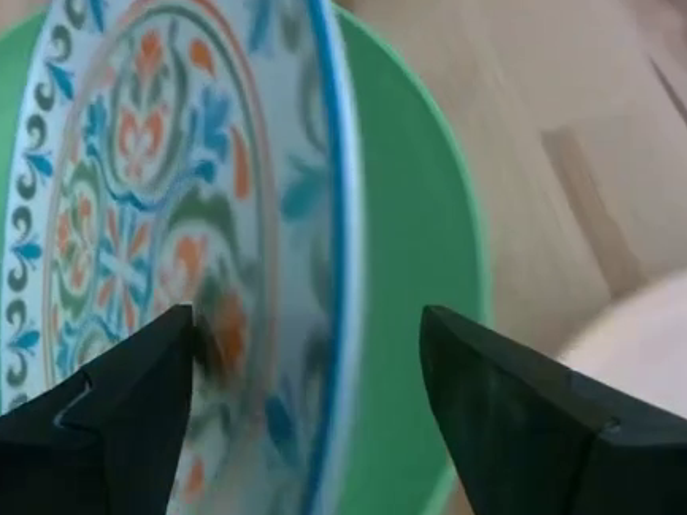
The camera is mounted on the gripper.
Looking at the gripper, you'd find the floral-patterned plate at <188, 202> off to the left in this shot.
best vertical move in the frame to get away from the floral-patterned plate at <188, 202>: down
